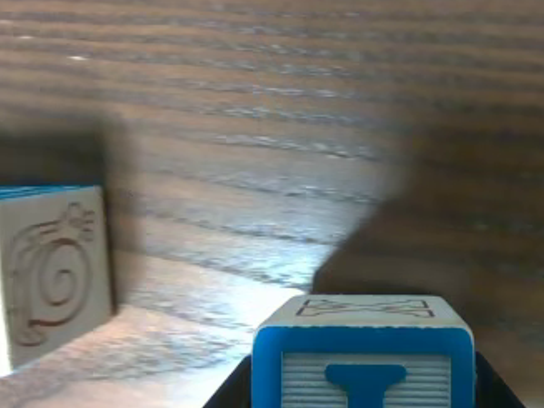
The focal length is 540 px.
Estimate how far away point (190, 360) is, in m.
0.116
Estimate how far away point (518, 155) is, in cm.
9.8
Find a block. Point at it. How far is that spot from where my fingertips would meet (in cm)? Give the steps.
Where the fingertips would meet: at (353, 400), depth ≈ 9.5 cm
Block: at (361, 357), depth ≈ 7.3 cm
Forward = object depth - fingertip depth = 7.3 - 9.5 = -2.2 cm
Right of the fingertips ≈ 0.1 cm
Down from the fingertips ≈ -1.4 cm
Total distance = √(forward² + right² + down²) = √((-2.2)² + 0.1² + (-1.4)²) = 2.6 cm
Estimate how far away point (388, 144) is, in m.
0.102
